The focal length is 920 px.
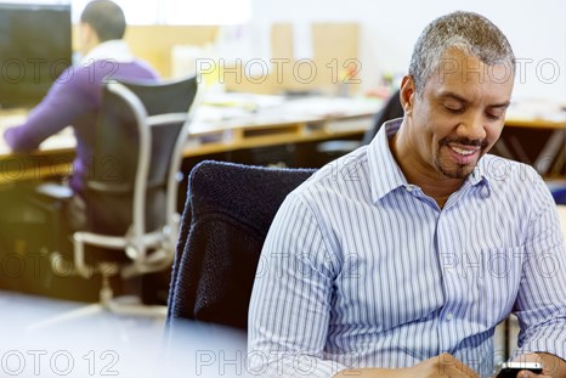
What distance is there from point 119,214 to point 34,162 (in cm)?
34

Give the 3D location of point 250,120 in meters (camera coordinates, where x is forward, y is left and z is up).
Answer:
(3.57, 0.12, 0.26)

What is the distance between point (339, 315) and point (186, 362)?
0.81 feet

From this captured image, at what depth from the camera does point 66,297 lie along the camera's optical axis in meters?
3.33

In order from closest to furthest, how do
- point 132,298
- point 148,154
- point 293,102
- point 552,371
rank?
1. point 552,371
2. point 148,154
3. point 132,298
4. point 293,102

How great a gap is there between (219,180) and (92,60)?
1.79 m

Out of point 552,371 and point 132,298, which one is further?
point 132,298

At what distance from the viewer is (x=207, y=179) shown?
1.29 meters

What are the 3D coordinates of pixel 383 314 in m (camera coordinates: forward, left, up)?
(1.28, -0.14, -0.17)

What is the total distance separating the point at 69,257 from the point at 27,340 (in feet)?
2.22

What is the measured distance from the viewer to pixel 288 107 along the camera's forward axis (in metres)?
4.05

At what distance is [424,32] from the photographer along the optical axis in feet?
4.08

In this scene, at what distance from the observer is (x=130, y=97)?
268 cm

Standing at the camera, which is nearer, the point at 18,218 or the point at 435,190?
the point at 435,190

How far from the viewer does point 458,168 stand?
1228 millimetres

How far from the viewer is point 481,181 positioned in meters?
1.33

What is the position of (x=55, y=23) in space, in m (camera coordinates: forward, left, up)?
(3.37, 0.82, 0.60)

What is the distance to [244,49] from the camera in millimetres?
4558

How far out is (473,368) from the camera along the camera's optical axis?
1.31 metres

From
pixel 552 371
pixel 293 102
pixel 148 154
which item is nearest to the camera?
pixel 552 371

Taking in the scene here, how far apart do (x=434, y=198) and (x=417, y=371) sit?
270mm

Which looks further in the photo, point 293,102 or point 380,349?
point 293,102

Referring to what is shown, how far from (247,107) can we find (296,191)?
2.64 m
